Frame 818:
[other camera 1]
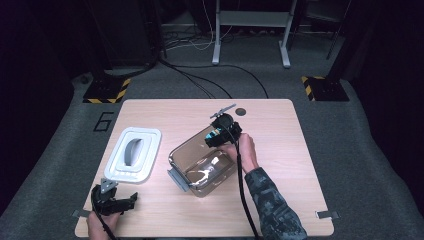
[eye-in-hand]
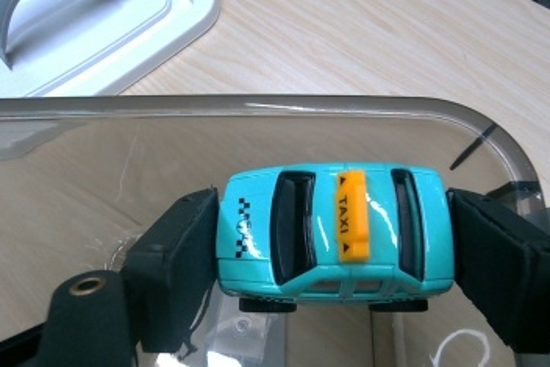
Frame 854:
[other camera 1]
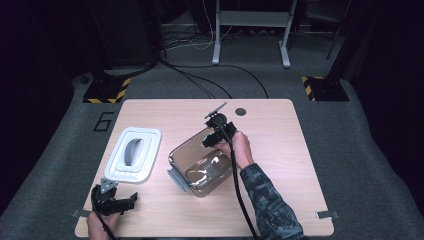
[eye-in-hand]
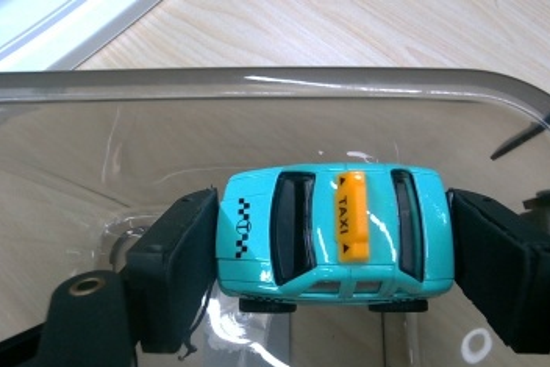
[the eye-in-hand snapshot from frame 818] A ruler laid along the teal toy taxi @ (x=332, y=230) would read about 0.059 m.
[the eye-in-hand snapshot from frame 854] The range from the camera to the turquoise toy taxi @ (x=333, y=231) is 0.080 m.
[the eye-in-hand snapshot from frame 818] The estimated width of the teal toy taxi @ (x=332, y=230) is 0.034 m.
